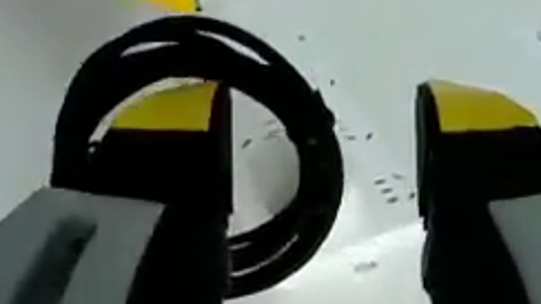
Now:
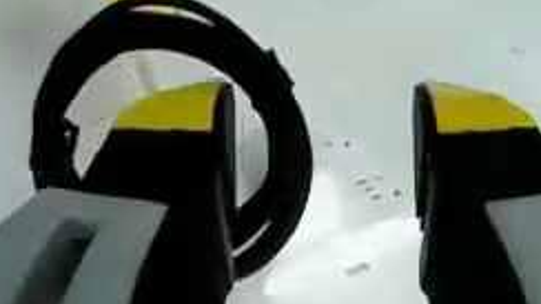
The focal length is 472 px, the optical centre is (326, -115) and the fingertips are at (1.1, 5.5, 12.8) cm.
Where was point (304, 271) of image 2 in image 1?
[313, 270]
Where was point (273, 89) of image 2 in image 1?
[302, 107]
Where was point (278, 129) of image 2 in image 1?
[309, 149]
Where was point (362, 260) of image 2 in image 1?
[370, 258]
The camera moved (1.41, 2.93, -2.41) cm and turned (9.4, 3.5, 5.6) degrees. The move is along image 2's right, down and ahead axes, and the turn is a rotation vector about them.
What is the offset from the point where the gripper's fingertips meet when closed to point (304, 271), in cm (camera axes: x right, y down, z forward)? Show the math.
In image 1: (313, 270)
Lens distortion: too large to triangulate
Depth by eye ≈ 16.6 cm
Right of the camera ≈ -1.0 cm
Down from the camera ≈ 18.1 cm
From the fingertips = (right, down, depth) - fingertips = (-1.0, 18.1, 16.6) - (1.1, 5.5, 12.8) = (-2.1, 12.6, 3.8) cm
If I closed now, would that point be between the fingertips? no
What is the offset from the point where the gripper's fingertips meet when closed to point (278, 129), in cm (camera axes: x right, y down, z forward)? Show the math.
In image 1: (309, 149)
Lens distortion: too large to triangulate
Depth by eye ≈ 13.5 cm
Right of the camera ≈ -1.5 cm
Down from the camera ≈ 7.8 cm
From the fingertips = (right, down, depth) - fingertips = (-1.5, 7.8, 13.5) - (1.1, 5.5, 12.8) = (-2.6, 2.3, 0.7) cm
If I closed now, would that point be between the fingertips? no
